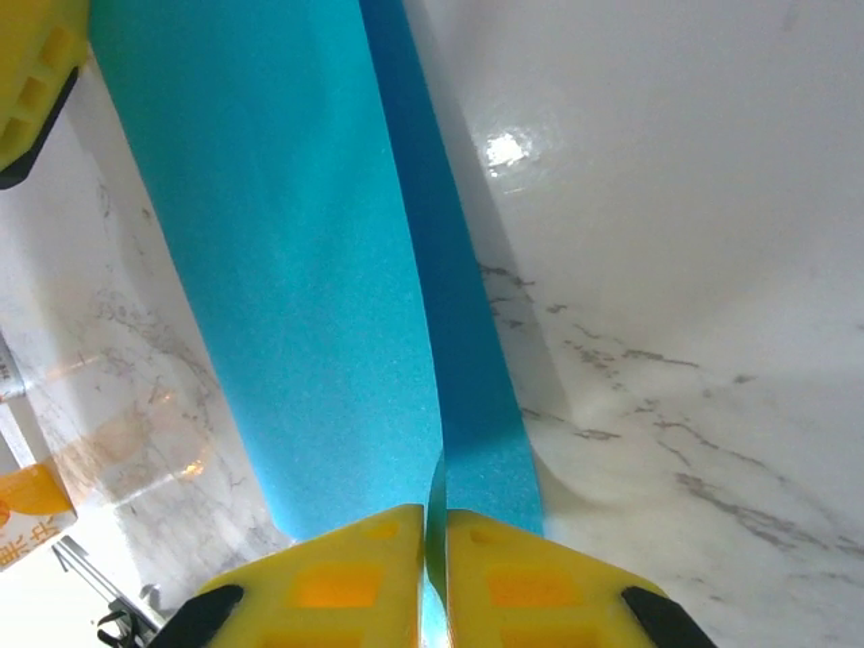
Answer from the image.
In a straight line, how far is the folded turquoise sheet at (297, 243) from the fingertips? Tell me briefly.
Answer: Distance is 6.2 centimetres.
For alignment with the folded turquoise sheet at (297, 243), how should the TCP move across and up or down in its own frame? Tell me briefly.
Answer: It's 2.8 centimetres left and 4.2 centimetres up.
